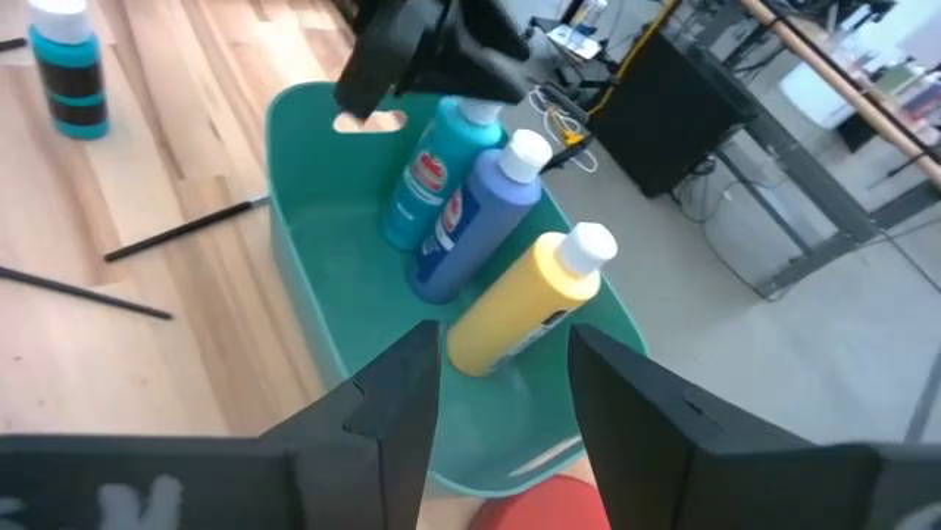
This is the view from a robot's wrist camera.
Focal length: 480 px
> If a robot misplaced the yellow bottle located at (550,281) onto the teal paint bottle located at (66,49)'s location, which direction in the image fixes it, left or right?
right
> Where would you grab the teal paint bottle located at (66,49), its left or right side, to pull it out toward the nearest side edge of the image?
left
